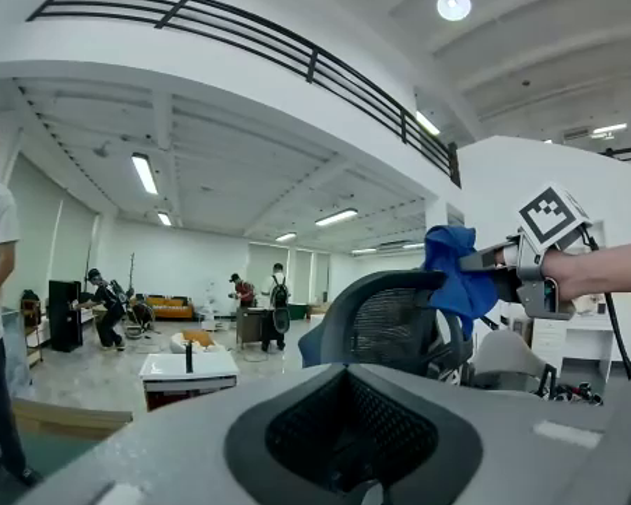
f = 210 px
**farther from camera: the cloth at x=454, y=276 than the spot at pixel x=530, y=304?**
Yep.

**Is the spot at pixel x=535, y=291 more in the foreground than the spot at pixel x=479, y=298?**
Yep.

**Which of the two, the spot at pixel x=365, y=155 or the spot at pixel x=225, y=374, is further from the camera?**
The spot at pixel x=365, y=155.

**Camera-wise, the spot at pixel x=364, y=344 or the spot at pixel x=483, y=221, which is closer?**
The spot at pixel x=364, y=344.

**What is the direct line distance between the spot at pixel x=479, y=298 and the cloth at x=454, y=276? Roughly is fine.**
About 2 inches.

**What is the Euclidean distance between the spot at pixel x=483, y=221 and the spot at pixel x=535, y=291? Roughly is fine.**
About 145 inches.

